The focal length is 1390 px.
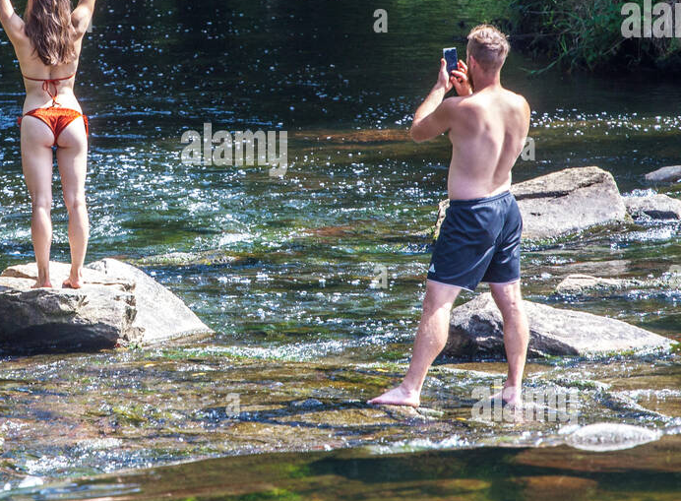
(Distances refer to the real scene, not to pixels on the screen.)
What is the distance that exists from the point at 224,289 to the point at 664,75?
8.69m

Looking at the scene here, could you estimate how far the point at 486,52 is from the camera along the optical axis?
643 cm

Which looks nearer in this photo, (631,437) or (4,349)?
(631,437)

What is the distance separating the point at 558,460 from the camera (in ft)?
19.0

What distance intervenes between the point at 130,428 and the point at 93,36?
14132 millimetres

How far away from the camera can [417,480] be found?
5583 millimetres

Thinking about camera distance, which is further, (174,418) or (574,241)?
(574,241)

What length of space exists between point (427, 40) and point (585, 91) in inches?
114

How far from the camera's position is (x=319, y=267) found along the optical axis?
9.94 m

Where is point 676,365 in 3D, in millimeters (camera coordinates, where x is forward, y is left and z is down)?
(7349, -1723, 589)

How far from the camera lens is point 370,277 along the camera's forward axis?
31.6 ft

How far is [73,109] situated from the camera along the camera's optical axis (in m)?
7.56

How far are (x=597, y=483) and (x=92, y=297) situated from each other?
3362 mm

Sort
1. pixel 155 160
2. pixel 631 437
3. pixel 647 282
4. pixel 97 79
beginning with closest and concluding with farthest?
pixel 631 437 < pixel 647 282 < pixel 155 160 < pixel 97 79

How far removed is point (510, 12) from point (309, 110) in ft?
14.8

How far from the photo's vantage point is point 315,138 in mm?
14160

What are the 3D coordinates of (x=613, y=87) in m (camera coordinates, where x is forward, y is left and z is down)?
(16.22, -3.13, -1.88)

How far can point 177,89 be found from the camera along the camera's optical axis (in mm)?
16540

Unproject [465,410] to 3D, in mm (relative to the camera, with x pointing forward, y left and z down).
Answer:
(6511, -574, 737)

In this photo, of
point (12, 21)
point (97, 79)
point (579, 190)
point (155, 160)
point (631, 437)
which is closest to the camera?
point (631, 437)

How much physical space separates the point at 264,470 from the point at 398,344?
2.39 meters

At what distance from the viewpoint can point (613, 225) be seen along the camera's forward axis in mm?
10704
